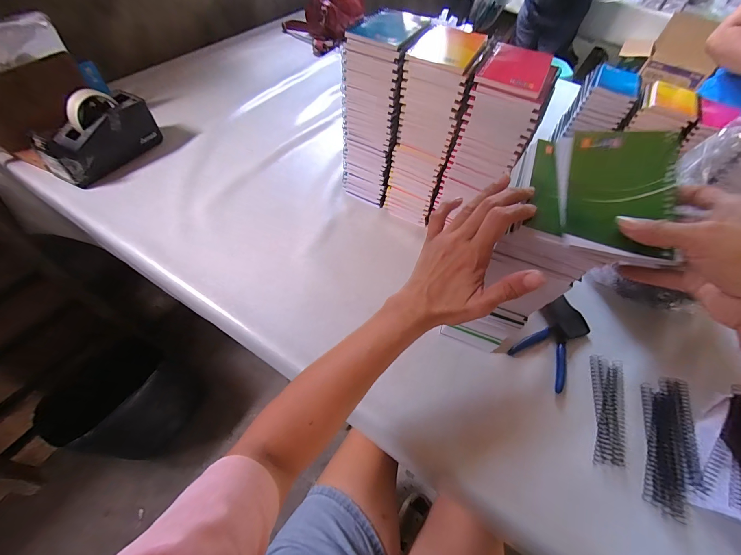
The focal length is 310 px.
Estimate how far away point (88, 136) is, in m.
0.575
